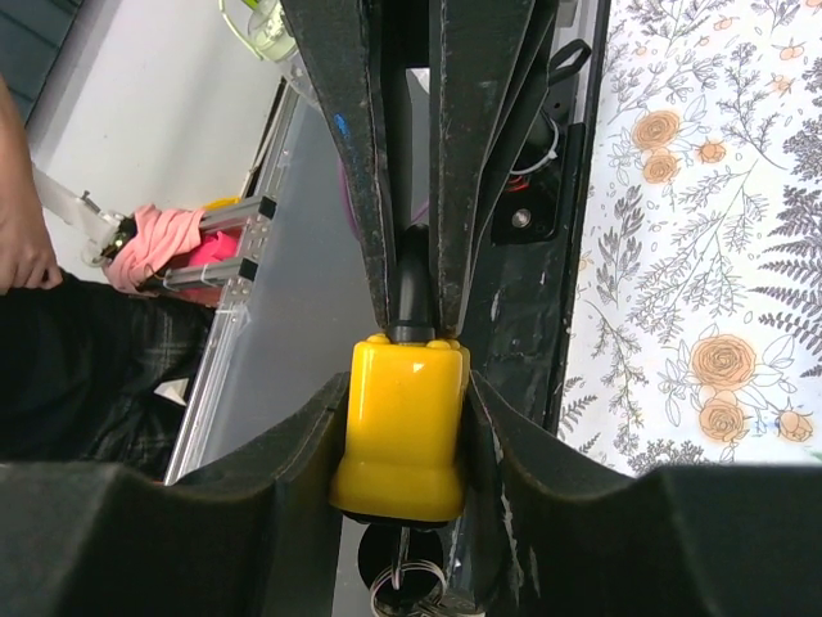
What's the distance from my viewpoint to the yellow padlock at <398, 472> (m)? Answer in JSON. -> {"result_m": 0.101}
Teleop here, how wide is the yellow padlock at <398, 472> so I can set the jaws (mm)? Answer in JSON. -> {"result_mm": 23}
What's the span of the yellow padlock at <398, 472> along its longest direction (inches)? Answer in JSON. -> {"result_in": 1.4}
